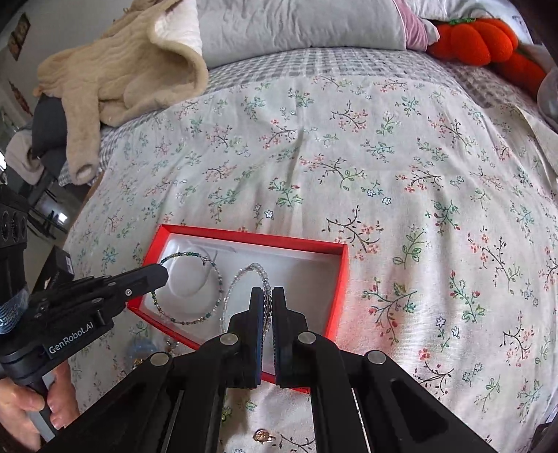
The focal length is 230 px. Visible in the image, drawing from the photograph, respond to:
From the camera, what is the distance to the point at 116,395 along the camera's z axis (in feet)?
0.127

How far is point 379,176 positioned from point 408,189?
0.036 metres

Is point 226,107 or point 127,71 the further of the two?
point 127,71

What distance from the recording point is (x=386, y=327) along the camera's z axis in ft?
0.492

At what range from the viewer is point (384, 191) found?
8.46 inches

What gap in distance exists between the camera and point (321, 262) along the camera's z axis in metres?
0.149

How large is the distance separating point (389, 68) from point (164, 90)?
1.702 ft

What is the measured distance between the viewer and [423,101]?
256 mm

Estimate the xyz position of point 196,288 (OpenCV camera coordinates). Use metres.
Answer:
(-0.072, 0.054, 0.182)

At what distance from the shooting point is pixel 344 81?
0.999ft

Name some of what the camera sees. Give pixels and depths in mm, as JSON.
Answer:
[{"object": "grey checked cover", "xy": [311, 67], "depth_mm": 370}]

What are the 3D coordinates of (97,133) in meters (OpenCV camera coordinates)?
(-0.708, -0.382, 0.614)

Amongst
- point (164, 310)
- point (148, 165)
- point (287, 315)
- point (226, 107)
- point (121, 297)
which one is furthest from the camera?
point (148, 165)

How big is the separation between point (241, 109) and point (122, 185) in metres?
0.296

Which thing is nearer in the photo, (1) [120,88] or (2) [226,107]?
(2) [226,107]

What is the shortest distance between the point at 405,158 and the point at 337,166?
0.097m

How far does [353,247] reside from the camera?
0.640 feet

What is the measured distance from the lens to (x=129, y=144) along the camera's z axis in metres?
0.482
